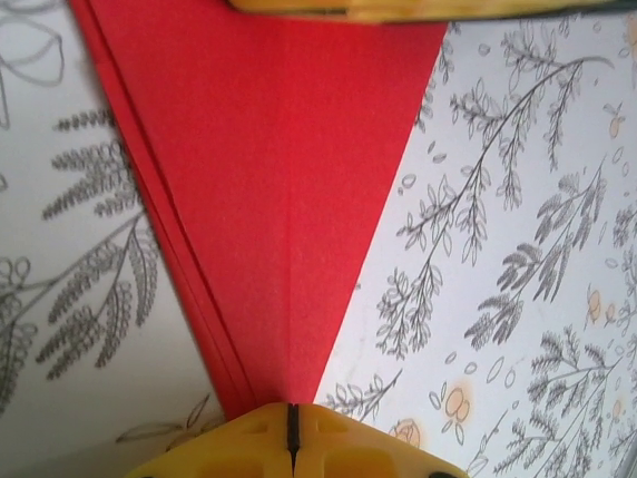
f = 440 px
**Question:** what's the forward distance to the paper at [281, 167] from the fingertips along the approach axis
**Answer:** about 20 millimetres

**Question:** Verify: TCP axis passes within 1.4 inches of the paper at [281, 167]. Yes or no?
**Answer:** no

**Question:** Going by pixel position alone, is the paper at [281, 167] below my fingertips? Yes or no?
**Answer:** no

